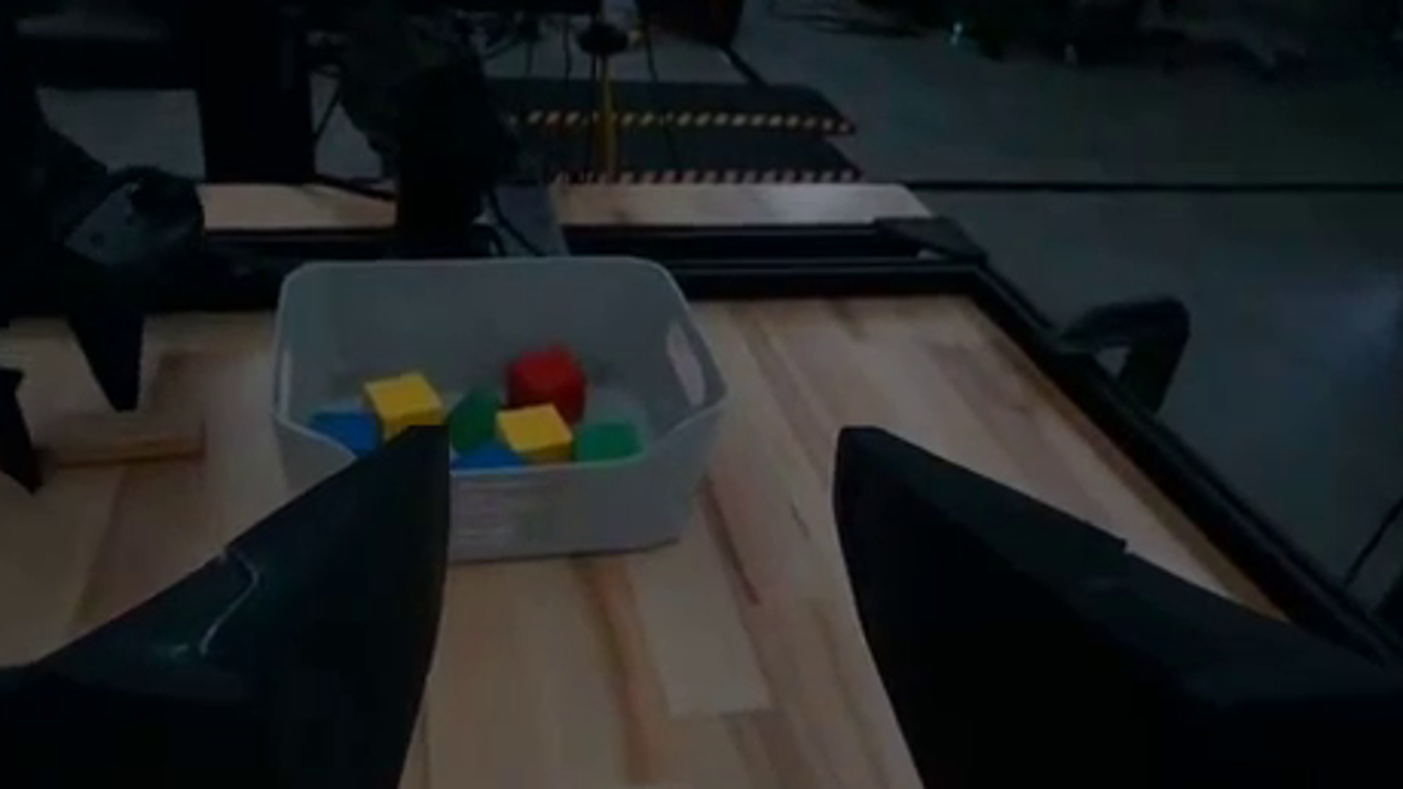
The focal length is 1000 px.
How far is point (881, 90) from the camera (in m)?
3.78
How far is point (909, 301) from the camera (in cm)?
67.3
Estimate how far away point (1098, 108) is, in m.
3.75
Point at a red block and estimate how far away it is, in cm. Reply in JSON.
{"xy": [542, 377], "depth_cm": 50.5}
